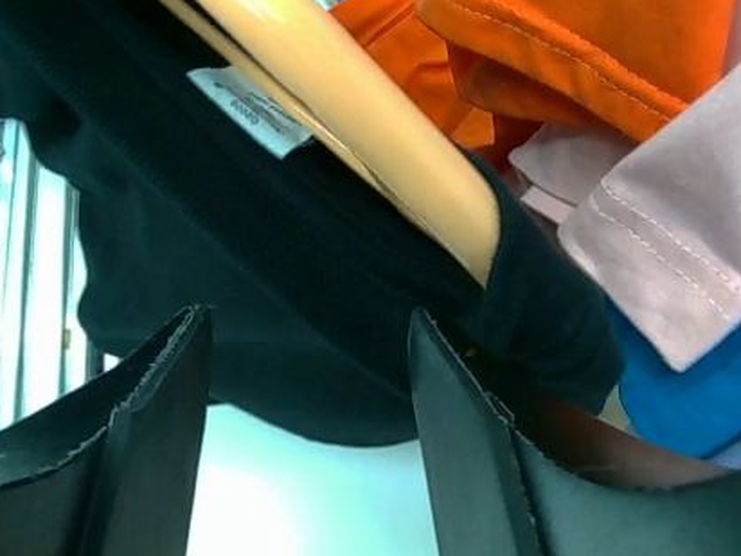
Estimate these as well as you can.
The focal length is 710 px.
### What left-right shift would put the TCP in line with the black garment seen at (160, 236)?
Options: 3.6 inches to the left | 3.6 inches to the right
3.6 inches to the left

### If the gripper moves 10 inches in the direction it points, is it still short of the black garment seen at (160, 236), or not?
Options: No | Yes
No

